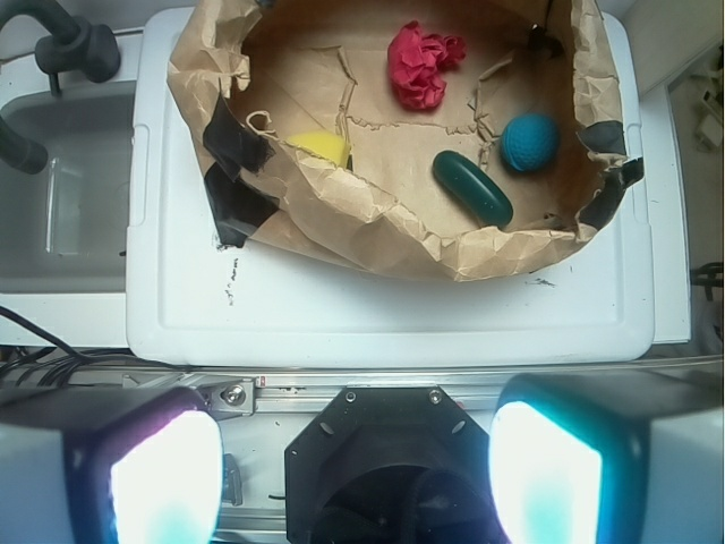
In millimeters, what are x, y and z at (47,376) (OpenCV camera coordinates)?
(-246, 82, 290)

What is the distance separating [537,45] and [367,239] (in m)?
0.230

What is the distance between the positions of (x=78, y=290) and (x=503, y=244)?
319 millimetres

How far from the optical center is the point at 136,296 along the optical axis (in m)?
0.288

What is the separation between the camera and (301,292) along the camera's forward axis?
0.936 feet

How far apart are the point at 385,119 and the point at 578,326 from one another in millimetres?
220

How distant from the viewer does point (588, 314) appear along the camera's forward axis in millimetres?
282

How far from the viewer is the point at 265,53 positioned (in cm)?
29.4

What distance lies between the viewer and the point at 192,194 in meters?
0.290

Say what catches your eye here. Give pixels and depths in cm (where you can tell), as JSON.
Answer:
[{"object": "crumpled red paper wad", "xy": [421, 62], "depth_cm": 25.1}, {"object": "plastic pickle", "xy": [472, 188], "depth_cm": 26.5}, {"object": "yellow sponge", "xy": [320, 149]}, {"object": "white plastic lid", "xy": [385, 312], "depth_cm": 28.4}, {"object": "textured blue ball", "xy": [529, 141], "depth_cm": 25.7}, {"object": "brown paper nest", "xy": [374, 221]}]

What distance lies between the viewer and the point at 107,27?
293 mm

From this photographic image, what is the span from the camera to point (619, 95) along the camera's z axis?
0.185 metres

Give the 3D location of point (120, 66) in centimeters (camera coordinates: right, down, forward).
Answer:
(-19.4, -18.3, 30.5)

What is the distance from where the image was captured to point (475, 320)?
28.2cm

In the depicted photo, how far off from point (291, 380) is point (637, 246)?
293 millimetres
